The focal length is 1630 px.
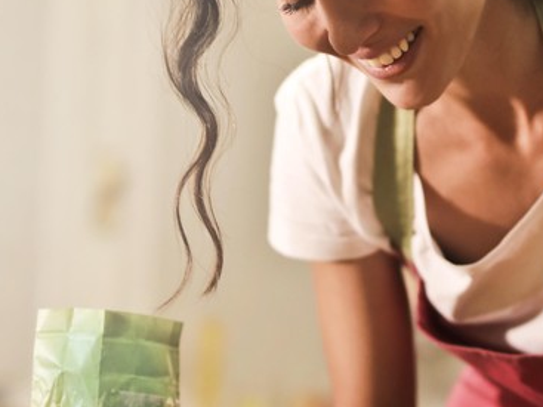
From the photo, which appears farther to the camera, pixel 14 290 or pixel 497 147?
pixel 14 290

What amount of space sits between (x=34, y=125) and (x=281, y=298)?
2.07 ft

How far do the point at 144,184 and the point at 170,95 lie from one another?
0.64ft

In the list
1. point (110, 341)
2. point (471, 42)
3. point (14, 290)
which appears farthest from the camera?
point (14, 290)

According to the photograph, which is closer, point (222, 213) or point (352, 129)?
point (352, 129)

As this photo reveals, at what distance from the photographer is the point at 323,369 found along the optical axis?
347 cm

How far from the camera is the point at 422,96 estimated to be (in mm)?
1177

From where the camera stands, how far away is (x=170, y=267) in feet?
11.3

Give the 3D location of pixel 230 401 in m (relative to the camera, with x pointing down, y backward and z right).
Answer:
(0.42, -3.42, -0.09)

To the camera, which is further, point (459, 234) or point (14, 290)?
point (14, 290)

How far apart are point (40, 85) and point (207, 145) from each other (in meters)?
2.25

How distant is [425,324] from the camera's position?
140 cm

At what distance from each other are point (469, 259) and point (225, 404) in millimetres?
2126

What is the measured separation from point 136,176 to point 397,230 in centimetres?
211

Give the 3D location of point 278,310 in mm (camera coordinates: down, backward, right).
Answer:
(226, -3460, 16)

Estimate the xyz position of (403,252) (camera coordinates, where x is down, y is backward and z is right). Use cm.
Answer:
(4, -138, 11)

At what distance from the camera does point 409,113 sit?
1.34 metres

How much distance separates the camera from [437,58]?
1.17 meters

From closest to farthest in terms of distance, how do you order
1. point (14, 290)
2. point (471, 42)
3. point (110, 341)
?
1. point (110, 341)
2. point (471, 42)
3. point (14, 290)

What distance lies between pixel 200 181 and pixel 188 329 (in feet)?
7.29

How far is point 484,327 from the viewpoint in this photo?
139cm

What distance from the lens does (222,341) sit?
3396mm

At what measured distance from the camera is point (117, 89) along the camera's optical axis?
3.45 meters
